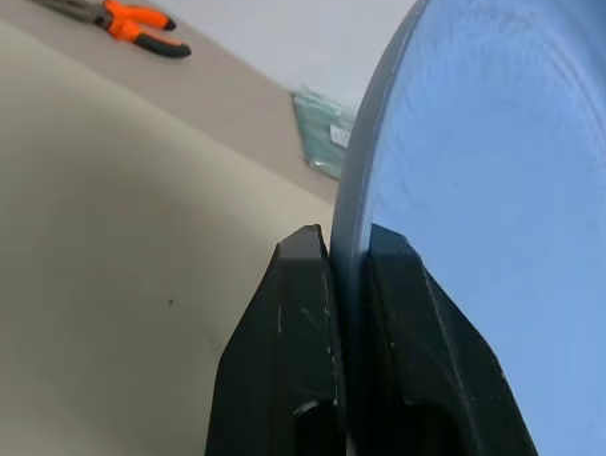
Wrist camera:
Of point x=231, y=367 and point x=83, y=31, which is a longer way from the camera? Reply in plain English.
That would be point x=83, y=31.
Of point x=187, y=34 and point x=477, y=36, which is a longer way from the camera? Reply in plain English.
That would be point x=187, y=34.
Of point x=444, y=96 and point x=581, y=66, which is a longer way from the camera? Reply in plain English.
That would be point x=581, y=66.
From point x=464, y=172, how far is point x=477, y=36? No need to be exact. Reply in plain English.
roughly 0.04 m
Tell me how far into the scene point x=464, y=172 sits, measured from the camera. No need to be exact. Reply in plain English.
About 0.14 m.
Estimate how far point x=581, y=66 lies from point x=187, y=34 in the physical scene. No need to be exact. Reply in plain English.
About 0.50 m.
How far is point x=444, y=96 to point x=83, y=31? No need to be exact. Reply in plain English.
It comes to 0.42 m.
